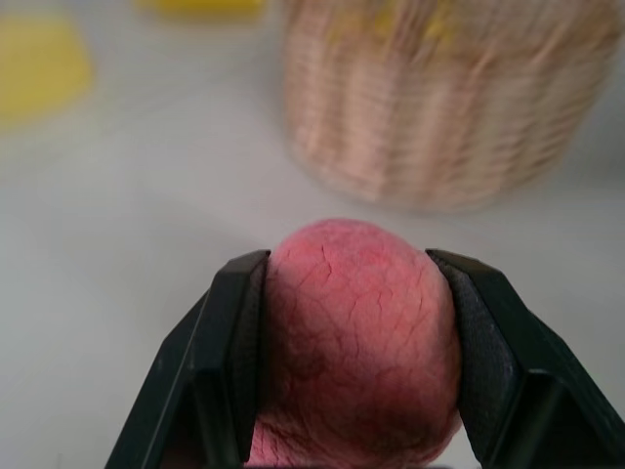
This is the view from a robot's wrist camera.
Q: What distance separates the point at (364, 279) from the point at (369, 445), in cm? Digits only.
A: 3
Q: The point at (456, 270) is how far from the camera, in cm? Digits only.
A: 8
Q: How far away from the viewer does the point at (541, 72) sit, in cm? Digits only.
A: 18
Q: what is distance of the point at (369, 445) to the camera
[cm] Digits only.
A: 7
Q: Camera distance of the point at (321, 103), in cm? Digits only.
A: 21
